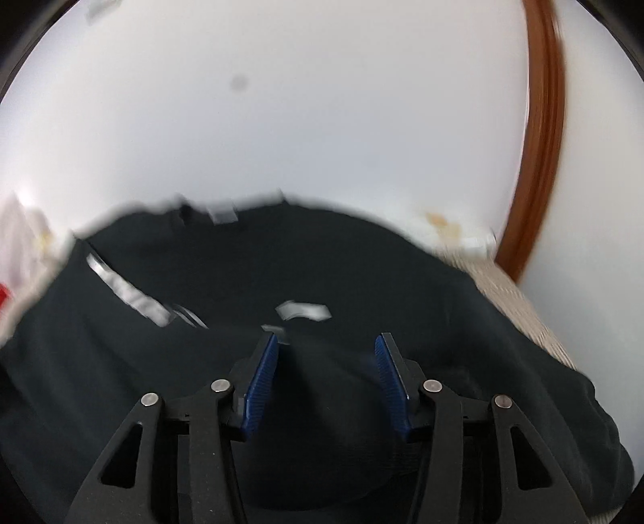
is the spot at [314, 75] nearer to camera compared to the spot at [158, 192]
Yes

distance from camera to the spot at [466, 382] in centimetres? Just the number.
15.7

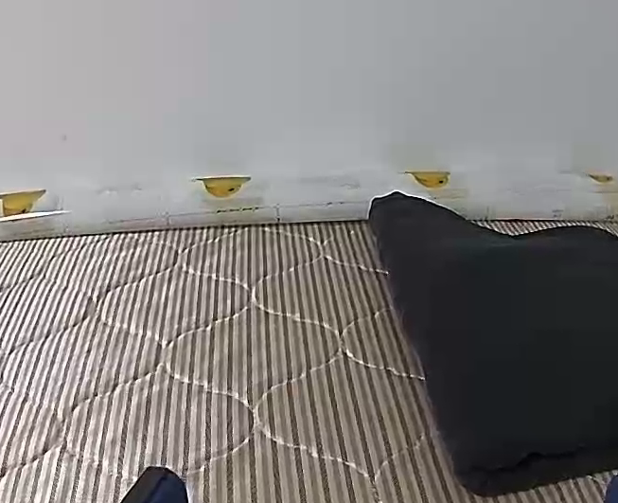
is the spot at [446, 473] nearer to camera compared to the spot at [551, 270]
Yes

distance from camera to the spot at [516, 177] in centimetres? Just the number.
70.4

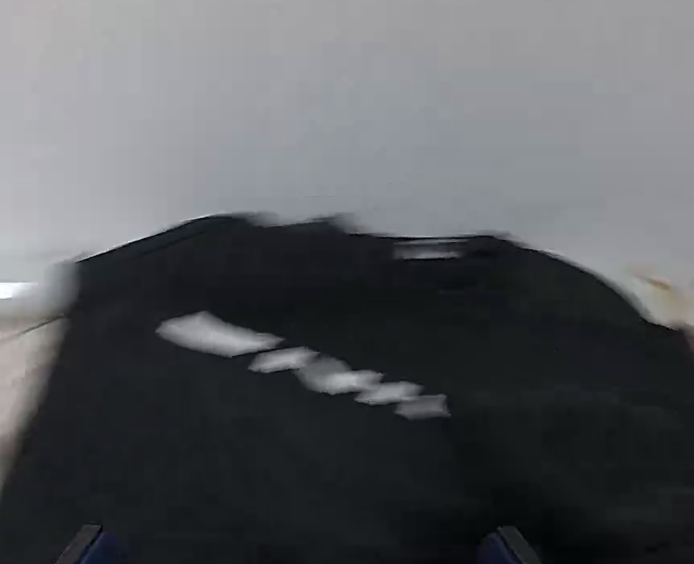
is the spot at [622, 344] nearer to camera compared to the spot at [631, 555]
No

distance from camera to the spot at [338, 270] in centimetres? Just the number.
34.0

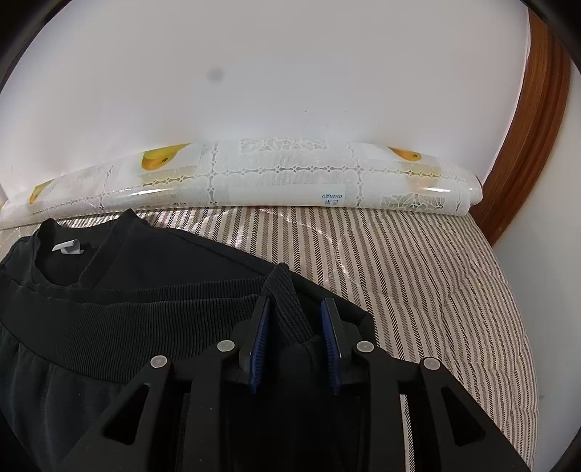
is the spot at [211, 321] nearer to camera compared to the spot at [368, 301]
Yes

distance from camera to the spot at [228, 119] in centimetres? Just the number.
17.2

